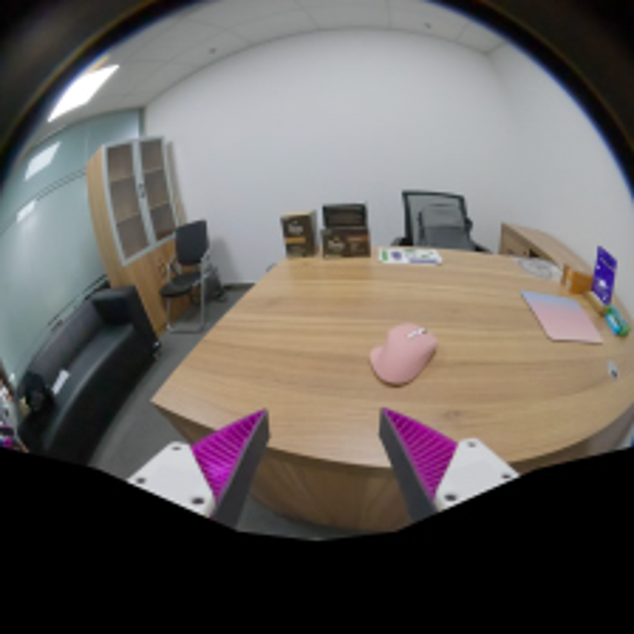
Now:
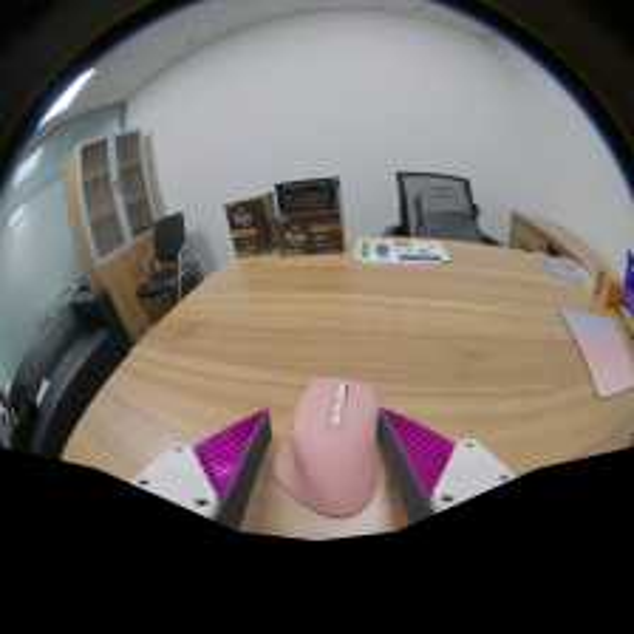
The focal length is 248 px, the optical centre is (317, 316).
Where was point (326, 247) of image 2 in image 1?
[358, 252]
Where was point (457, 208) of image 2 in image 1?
[453, 222]
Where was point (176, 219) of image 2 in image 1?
[199, 225]
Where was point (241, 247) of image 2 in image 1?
[292, 251]
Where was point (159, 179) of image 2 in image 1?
[181, 187]
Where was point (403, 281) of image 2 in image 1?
[412, 275]
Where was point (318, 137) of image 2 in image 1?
[333, 156]
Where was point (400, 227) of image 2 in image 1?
[405, 239]
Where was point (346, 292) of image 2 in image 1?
[378, 281]
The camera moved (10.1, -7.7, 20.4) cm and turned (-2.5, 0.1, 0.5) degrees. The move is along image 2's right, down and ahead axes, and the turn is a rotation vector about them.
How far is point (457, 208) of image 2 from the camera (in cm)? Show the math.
In image 1: (453, 222)
Lens distortion: too large to triangulate
Estimated depth ≈ 96.2 cm
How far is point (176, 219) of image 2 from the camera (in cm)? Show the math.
In image 1: (199, 225)
Lens distortion: too large to triangulate
Estimated depth ≈ 166.2 cm
